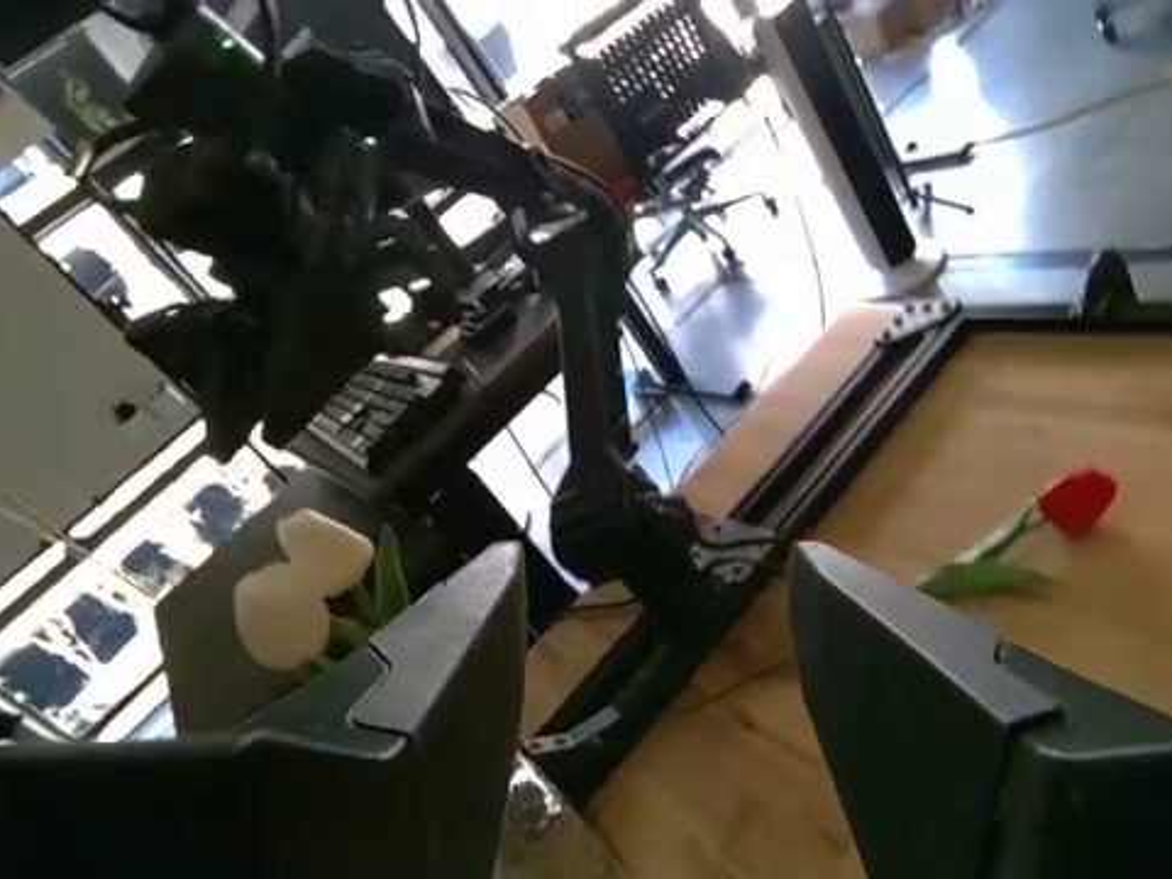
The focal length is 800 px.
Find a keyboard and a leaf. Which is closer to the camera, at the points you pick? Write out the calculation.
Keyboard: at (396, 394), depth ≈ 97.0 cm
Leaf: at (960, 582), depth ≈ 51.7 cm
Compare the depths: 51.7 < 97.0
Closer: leaf
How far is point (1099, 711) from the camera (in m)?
0.062
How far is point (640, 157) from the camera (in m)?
2.281
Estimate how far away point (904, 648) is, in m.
0.074
